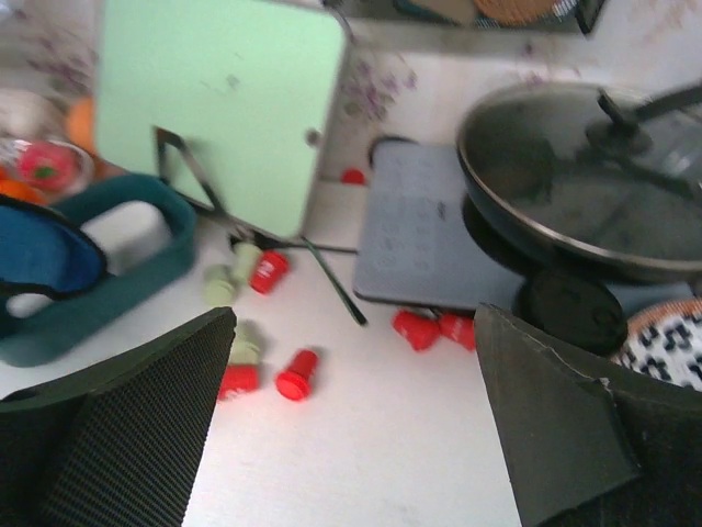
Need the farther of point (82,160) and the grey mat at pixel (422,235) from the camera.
Point (82,160)

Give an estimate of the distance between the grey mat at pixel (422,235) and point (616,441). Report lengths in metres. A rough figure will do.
0.43m

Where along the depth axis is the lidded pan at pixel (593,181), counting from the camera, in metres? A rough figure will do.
0.44m

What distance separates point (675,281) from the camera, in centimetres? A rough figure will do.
37cm

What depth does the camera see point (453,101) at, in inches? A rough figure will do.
22in

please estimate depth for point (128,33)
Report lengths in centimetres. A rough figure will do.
51cm

